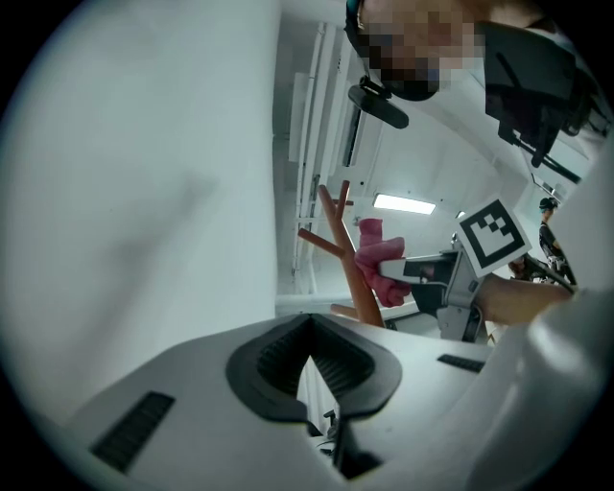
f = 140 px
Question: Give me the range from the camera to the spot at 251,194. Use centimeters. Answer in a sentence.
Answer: Judging by eye, the spot at 251,194 is 56.7 centimetres from the camera.

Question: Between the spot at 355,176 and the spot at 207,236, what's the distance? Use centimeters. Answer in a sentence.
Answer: Going straight from the spot at 355,176 to the spot at 207,236 covers 207.1 centimetres.

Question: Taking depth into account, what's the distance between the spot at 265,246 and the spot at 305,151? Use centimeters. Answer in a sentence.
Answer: The segment joining the spot at 265,246 and the spot at 305,151 has a length of 93.7 centimetres.

